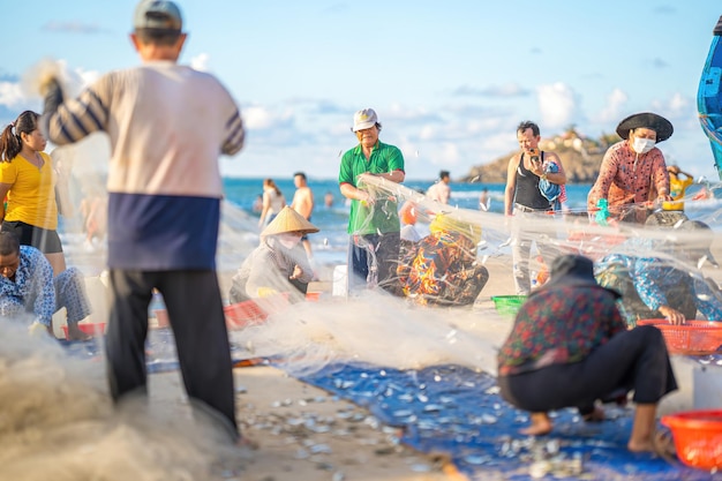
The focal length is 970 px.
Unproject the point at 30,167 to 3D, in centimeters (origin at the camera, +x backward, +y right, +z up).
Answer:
(-790, -269, 59)

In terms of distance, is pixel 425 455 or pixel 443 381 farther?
pixel 443 381

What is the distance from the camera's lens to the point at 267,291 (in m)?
7.62

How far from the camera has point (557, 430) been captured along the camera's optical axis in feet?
15.3

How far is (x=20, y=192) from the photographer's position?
7.88 m

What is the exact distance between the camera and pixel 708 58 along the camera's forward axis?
9438 mm

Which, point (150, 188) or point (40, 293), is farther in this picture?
point (40, 293)

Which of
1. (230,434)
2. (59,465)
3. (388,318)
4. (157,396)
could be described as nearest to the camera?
(59,465)

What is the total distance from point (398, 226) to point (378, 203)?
0.92ft

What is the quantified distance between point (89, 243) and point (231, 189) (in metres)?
64.0

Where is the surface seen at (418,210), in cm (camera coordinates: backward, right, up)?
(-856, 50, 27)

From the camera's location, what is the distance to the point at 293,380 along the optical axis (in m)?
5.98

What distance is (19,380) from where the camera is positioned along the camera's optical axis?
4.38m

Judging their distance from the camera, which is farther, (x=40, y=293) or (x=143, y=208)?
(x=40, y=293)

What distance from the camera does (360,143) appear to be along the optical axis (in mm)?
8852

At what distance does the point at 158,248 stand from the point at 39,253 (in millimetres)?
3499

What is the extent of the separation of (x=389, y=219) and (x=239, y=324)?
6.05 feet

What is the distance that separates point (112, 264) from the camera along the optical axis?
13.8ft

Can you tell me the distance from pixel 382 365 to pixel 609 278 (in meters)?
2.03

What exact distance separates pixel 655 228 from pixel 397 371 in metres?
2.29

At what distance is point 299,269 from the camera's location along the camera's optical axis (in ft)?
26.7

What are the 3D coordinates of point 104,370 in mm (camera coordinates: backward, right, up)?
(-5039, -1335, -678)

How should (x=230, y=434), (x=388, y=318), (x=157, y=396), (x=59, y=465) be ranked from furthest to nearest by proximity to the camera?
1. (x=388, y=318)
2. (x=157, y=396)
3. (x=230, y=434)
4. (x=59, y=465)
